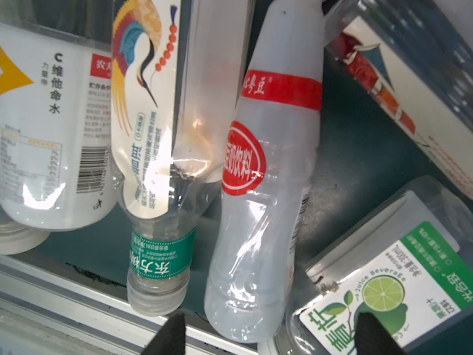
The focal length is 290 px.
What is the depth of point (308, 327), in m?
0.177
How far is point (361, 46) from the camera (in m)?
0.119
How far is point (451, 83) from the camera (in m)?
0.116
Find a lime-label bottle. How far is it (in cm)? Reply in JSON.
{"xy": [396, 279], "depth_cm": 16.3}
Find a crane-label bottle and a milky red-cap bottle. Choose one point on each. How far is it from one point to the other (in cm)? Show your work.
Crane-label bottle: at (158, 103), depth ≈ 13.7 cm
Milky red-cap bottle: at (266, 175), depth ≈ 13.5 cm
Offset across the image ≈ 5.9 cm
Depth offset = 13.7 − 13.5 = 0.2 cm
Distance = √(offset across the image² + depth offset²) = √(5.9² + 0.2²) = 5.9 cm
